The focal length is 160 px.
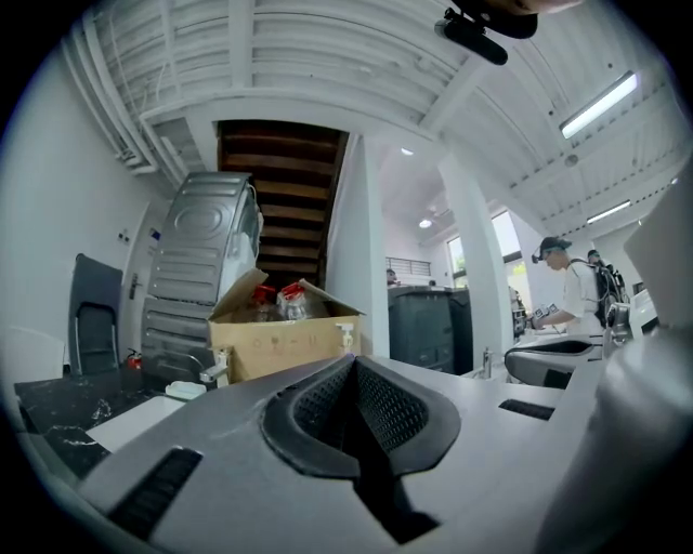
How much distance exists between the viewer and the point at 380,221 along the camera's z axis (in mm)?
985

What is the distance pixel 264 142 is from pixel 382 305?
5.741 ft

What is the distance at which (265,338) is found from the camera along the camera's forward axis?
18.56 inches

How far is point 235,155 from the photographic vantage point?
123.9 cm

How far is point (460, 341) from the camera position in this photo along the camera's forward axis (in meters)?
1.11

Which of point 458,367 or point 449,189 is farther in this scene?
point 449,189

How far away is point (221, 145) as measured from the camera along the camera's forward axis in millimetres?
1077

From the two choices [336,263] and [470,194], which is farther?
[336,263]

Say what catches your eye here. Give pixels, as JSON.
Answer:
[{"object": "person", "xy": [569, 287]}]

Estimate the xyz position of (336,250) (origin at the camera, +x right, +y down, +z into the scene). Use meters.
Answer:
(-0.168, -0.298, 1.941)

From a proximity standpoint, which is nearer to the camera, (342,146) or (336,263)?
(342,146)

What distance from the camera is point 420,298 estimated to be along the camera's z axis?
104.5 centimetres

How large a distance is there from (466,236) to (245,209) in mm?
1607

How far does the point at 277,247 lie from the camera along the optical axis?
204.1cm

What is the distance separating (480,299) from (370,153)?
1404mm

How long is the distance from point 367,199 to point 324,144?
86.4 centimetres

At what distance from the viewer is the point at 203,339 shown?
24.05 inches

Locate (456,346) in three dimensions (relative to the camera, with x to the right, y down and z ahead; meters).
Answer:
(0.824, 0.557, 1.086)
